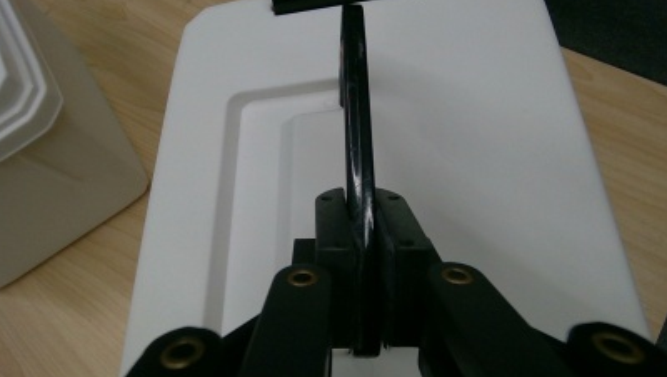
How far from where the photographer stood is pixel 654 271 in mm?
247

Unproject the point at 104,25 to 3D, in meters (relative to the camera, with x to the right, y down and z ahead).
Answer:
(-0.250, -0.177, 0.388)

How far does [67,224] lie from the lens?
27.1cm

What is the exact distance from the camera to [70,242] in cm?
29.0

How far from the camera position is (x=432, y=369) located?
0.068 metres

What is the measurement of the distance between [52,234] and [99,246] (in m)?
0.034

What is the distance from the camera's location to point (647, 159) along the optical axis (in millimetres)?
277

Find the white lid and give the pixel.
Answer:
(474, 142)

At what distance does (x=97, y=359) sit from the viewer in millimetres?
259

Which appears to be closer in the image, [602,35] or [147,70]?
[147,70]

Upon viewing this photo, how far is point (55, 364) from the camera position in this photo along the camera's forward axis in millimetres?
260

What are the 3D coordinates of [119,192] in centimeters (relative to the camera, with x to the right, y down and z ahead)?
(-16.8, 0.3, 28.0)

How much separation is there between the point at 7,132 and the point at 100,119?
0.098m

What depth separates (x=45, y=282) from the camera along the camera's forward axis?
285 mm

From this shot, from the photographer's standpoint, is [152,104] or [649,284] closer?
[649,284]

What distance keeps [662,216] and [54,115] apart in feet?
1.301

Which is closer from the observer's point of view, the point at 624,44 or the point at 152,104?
the point at 152,104

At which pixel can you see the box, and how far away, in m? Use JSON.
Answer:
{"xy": [24, 159], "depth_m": 0.206}

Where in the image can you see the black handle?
(356, 117)

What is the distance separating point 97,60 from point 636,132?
0.496 metres
